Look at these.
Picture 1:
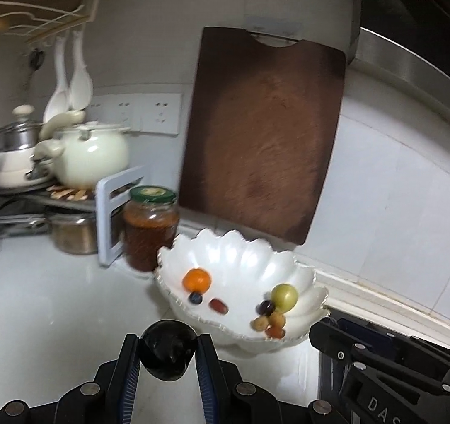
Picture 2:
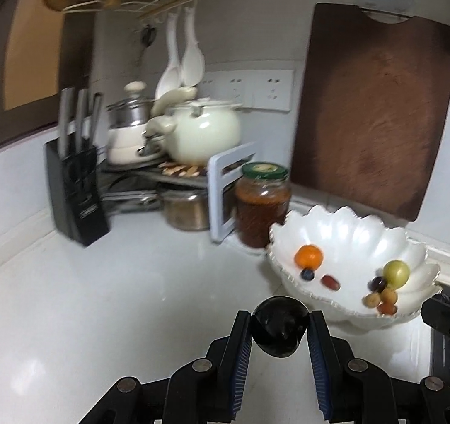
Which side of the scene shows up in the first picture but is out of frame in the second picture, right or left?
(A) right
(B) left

A

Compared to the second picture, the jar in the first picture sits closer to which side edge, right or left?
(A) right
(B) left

B

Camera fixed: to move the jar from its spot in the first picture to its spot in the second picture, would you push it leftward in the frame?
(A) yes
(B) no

B

